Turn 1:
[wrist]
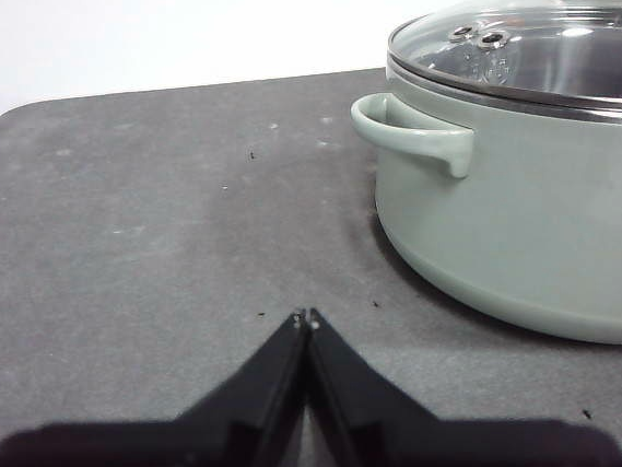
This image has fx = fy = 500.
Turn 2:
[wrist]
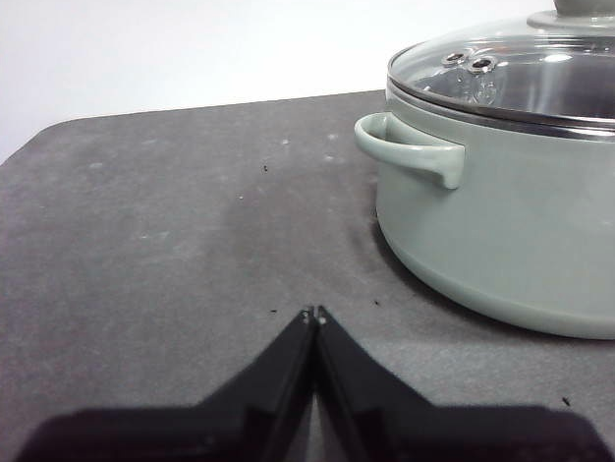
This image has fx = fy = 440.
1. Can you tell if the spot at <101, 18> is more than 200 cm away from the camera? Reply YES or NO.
NO.
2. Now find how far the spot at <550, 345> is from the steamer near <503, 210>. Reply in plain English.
Around 9.9 cm, point to point.
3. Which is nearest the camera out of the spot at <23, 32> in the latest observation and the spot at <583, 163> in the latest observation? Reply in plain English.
The spot at <583, 163> in the latest observation is closer to the camera.
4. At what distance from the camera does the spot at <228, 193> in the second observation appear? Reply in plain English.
It's 47.1 cm away.
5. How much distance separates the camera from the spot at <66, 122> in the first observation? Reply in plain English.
64.3 cm or so.
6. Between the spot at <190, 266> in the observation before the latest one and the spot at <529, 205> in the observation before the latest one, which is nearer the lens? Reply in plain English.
The spot at <529, 205> in the observation before the latest one is nearer the lens.
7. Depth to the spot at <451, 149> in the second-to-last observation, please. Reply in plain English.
That's 23.3 cm.
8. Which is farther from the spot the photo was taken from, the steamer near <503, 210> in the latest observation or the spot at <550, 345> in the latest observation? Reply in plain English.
The spot at <550, 345> in the latest observation, by depth.
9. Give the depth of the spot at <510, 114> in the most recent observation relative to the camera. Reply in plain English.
It's 21.2 cm away.
